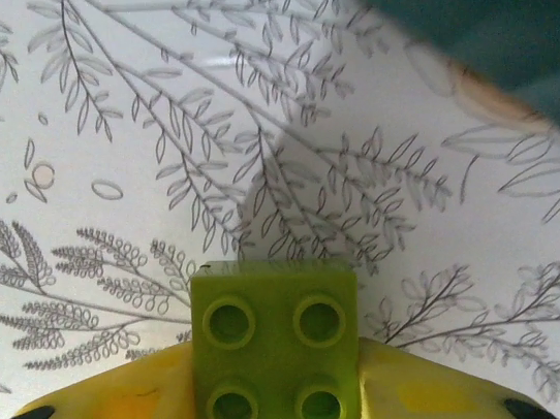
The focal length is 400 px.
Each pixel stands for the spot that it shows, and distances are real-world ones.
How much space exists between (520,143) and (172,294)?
0.091 metres

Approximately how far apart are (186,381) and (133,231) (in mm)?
40

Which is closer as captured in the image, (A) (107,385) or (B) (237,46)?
(A) (107,385)

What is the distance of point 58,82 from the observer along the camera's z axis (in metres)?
0.098

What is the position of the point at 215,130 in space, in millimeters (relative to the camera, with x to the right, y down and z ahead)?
(-16, -19, 97)

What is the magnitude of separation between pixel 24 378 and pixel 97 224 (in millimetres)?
43

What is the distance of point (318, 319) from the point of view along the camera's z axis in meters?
0.078

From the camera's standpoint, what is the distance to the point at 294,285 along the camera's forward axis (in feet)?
0.256

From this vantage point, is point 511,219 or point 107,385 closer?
point 107,385

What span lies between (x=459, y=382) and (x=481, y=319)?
1.24 inches

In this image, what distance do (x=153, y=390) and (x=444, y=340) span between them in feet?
0.219

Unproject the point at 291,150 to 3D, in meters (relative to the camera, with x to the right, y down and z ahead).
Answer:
(0.003, -0.014, 0.097)

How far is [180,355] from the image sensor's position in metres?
0.082

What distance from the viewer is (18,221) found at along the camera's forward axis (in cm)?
9.7

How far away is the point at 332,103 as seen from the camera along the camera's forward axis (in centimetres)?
9.7

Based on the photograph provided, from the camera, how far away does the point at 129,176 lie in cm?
9.7

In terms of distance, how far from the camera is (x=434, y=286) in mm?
96

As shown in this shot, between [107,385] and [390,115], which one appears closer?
[107,385]

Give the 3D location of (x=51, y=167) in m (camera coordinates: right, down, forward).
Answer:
(-0.057, -0.010, 0.098)

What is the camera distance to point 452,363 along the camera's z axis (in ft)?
0.314

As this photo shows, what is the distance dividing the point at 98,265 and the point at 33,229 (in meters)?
0.019
